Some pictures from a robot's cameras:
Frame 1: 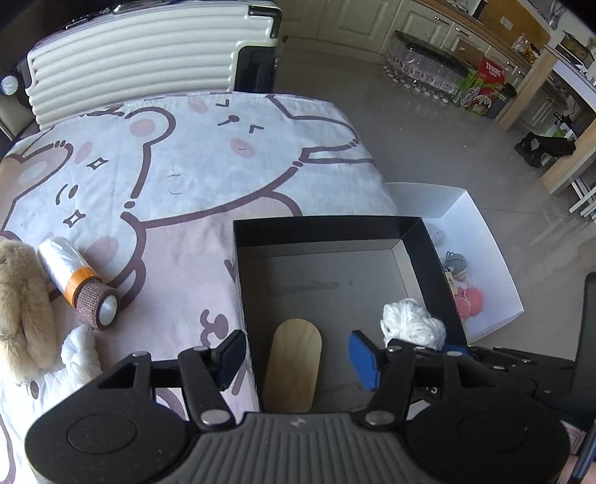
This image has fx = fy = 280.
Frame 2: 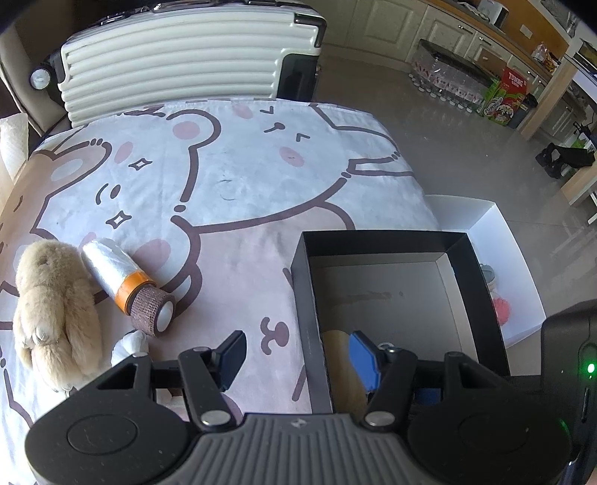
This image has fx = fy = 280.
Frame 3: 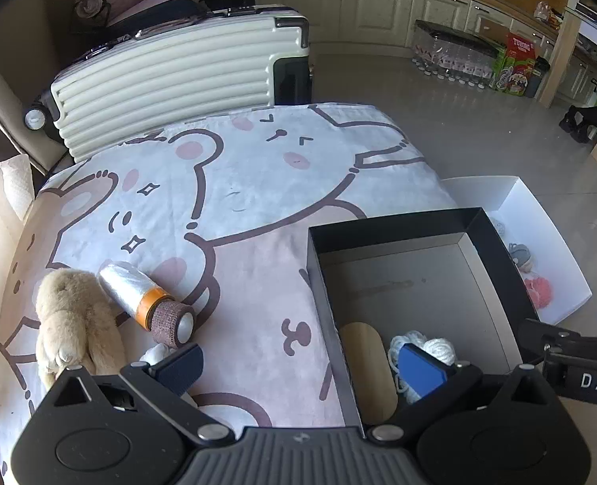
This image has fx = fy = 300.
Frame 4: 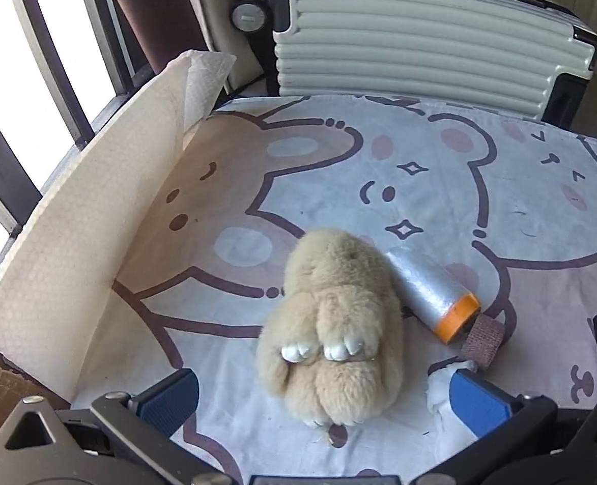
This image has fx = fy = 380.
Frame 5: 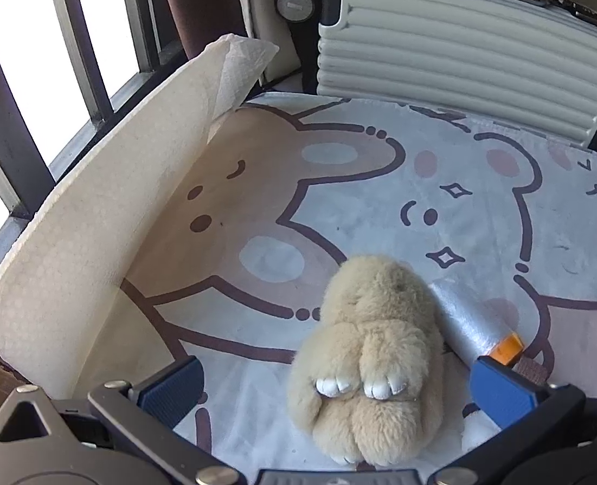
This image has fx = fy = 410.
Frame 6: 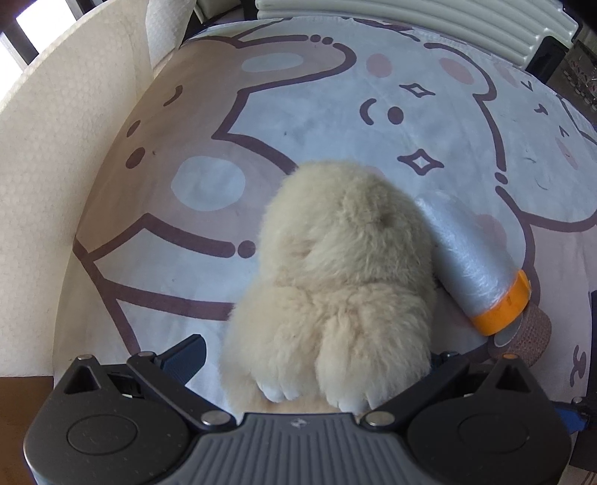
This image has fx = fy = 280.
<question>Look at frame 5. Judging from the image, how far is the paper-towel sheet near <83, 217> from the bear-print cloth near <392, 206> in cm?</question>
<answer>29.9 cm</answer>
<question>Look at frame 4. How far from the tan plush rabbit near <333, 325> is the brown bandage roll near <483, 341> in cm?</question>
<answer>11.9 cm</answer>
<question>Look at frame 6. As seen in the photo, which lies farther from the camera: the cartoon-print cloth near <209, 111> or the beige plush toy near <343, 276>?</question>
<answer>the cartoon-print cloth</answer>
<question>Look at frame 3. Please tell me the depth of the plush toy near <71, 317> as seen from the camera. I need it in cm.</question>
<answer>21.0 cm</answer>
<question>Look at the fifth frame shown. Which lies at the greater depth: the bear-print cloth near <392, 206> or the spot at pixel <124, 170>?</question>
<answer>the bear-print cloth near <392, 206></answer>
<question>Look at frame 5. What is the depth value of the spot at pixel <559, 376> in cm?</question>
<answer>28.5 cm</answer>
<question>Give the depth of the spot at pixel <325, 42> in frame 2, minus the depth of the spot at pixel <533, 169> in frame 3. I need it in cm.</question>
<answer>21.6 cm</answer>
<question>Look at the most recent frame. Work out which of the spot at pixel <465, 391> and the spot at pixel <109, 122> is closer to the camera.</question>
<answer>the spot at pixel <465, 391></answer>
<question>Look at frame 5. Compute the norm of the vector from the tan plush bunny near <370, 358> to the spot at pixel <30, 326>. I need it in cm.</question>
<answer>23.5 cm</answer>
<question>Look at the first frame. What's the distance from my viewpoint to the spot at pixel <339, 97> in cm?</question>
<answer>84.6 cm</answer>
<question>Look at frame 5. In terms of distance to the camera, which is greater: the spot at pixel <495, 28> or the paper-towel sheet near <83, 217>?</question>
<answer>the spot at pixel <495, 28></answer>
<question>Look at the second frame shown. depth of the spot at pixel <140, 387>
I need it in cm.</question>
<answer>6.9 cm</answer>
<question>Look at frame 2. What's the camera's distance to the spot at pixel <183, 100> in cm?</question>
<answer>40.6 cm</answer>
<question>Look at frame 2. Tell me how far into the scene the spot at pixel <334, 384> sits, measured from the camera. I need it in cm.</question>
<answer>22.8 cm</answer>
